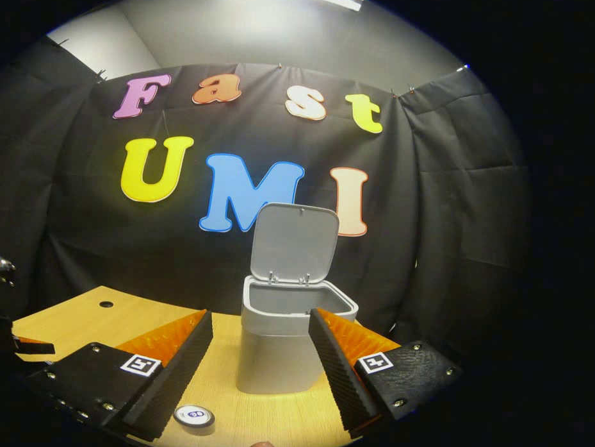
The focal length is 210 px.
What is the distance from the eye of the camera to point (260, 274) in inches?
17.89

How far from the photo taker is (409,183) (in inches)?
33.18

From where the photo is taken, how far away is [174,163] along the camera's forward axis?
0.606m

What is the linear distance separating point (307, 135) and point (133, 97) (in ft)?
2.779

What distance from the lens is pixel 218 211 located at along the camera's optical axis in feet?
2.120

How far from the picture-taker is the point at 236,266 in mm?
672

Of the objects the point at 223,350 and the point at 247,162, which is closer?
the point at 223,350

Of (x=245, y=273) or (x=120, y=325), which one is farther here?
(x=245, y=273)

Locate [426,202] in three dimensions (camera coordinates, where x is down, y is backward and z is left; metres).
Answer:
(-0.109, -0.814, -0.612)

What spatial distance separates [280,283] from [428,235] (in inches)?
28.67

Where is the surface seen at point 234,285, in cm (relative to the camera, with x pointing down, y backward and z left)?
(25.0, -67.1, 21.8)

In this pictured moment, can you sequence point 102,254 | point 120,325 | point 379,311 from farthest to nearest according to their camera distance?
point 379,311 → point 102,254 → point 120,325

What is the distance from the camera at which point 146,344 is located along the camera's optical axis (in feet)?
0.219

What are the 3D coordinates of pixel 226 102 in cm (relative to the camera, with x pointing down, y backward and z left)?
(-56.3, -65.6, 26.2)

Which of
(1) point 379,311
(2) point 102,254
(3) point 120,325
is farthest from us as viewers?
(1) point 379,311

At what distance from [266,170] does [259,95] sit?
404 mm

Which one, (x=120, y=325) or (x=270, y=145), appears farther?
(x=270, y=145)

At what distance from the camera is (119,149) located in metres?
0.527

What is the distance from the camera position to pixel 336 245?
759 mm

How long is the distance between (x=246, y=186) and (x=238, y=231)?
0.582ft

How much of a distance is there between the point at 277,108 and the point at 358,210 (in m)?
0.567

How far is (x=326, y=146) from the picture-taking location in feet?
2.469

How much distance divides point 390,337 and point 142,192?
1.342 metres
